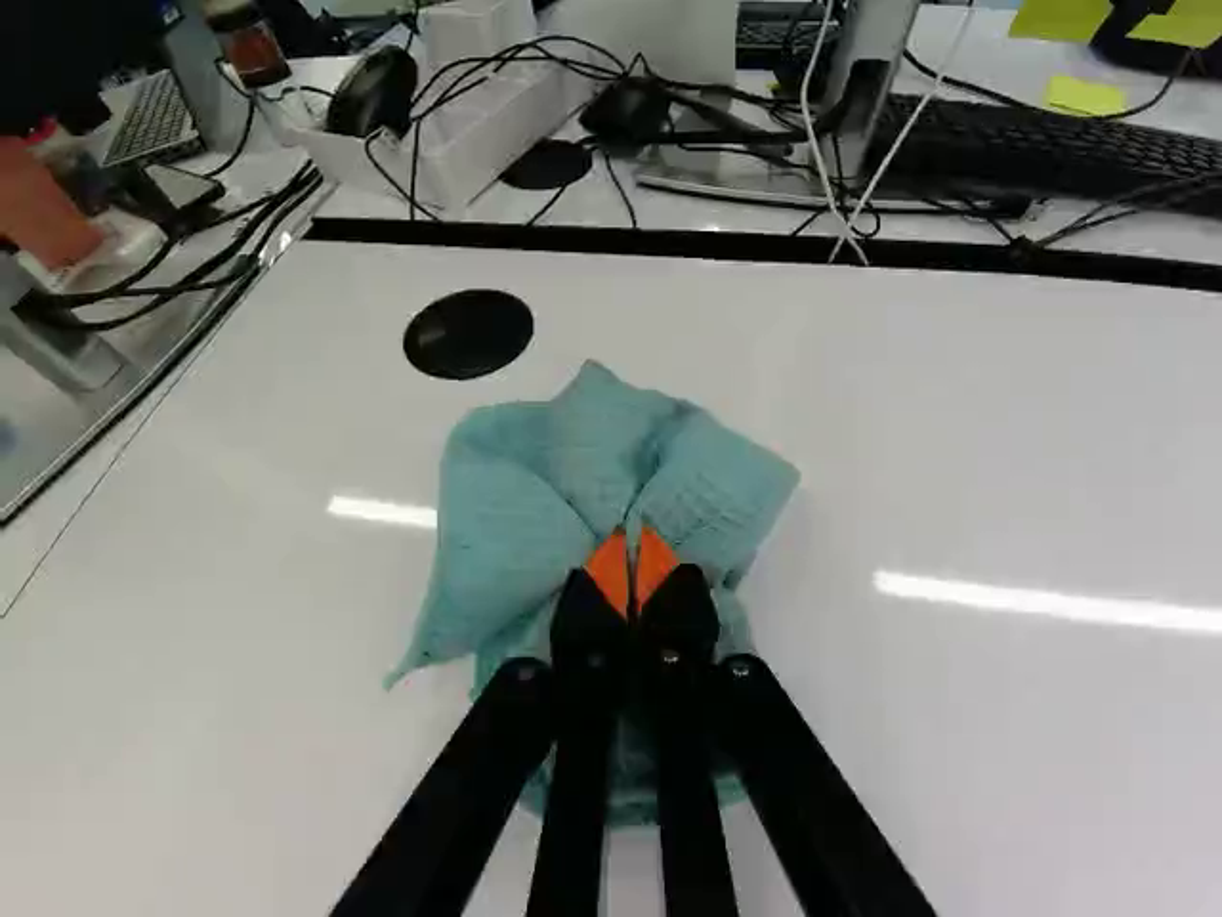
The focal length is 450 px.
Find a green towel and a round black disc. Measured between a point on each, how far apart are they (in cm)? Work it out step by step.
Green towel: pixel (514, 514), depth ≈ 20.0 cm
Round black disc: pixel (470, 335), depth ≈ 30.6 cm
Gap in the image plane ≈ 12.6 cm
Depth gap = 30.6 - 20.0 = 10.6 cm
Total distance = √(gap in the image plane² + depth gap²) = √(12.6² + 10.6²) = 16.5 cm
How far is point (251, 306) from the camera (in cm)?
32.9
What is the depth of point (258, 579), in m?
0.222
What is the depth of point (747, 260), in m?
0.339
